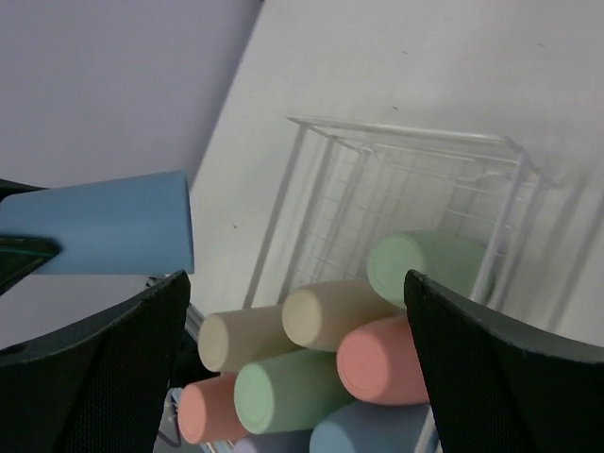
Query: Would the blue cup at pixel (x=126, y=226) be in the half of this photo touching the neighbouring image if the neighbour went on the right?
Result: No
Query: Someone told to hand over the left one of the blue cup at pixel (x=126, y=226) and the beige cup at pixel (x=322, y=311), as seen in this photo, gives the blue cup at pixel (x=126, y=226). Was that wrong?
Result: No
